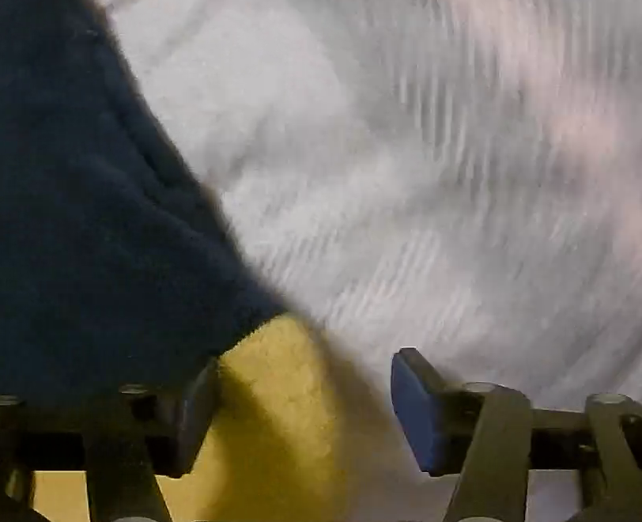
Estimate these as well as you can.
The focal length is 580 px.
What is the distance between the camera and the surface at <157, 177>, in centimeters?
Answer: Roughly 22.2 centimeters.
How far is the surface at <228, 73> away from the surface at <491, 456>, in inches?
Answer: Roughly 8.4 inches.
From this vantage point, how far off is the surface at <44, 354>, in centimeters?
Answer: Roughly 20.9 centimeters.
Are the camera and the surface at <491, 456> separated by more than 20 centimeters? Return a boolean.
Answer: False
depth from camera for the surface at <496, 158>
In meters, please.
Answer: Roughly 0.198 meters.
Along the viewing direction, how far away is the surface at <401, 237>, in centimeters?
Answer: Roughly 20.3 centimeters.
